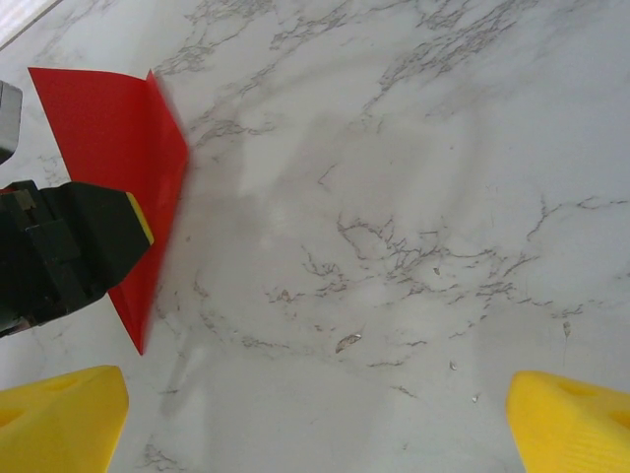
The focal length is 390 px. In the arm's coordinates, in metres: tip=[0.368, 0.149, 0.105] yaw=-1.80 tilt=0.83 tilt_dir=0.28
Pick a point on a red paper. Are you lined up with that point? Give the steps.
Red paper: pixel (119, 138)
Where the gripper would land if it went straight down: (415, 371)
Error right in the picture ~ -0.189 m
Error up in the picture ~ 0.150 m
Picture right, in the arm's axes = (cos(yaw), sin(yaw)) = (cos(-1.80), sin(-1.80)) = (-0.227, -0.974)
Picture up, in the arm's axes = (-sin(yaw), cos(yaw)) = (0.974, -0.227)
Move = error right * picture right + error up * picture up = -0.189 * (-0.227, -0.974) + 0.150 * (0.974, -0.227) = (0.189, 0.150) m
Target = tip + move = (0.368, 0.149) + (0.189, 0.150) = (0.557, 0.299) m
Distance to move = sqrt(0.189**2 + 0.150**2) = 0.241 m
Lined up (within 0.02 m)? 0.241 >= 0.02, so no
